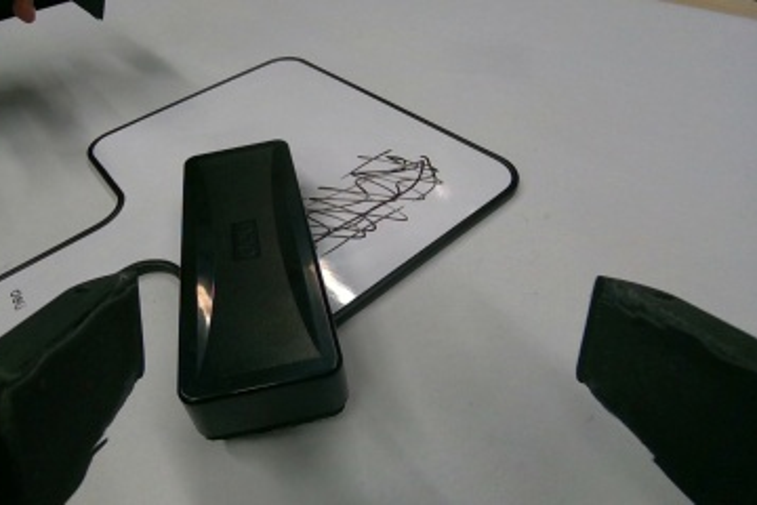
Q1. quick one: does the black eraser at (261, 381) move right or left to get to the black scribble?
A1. right

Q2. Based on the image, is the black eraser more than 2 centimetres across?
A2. yes

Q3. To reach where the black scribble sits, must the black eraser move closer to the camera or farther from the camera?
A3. farther

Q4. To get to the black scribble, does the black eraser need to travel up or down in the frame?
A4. up

